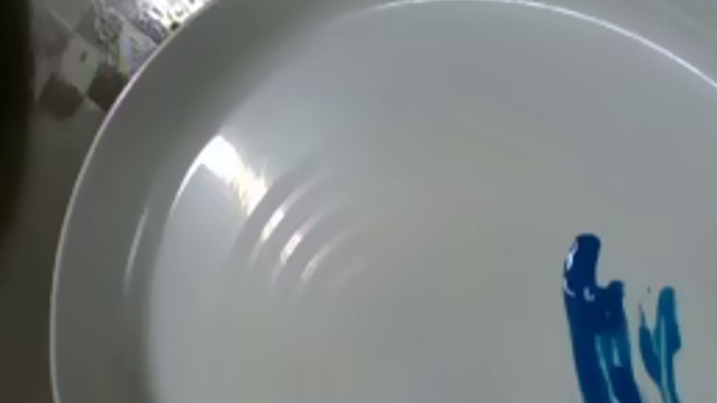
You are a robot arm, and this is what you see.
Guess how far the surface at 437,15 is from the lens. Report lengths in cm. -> 18.6 cm
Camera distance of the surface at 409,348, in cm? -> 20.3 cm
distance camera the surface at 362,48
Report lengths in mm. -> 194 mm
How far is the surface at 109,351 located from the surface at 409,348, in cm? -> 7.7 cm
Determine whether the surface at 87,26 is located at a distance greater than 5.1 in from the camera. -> yes
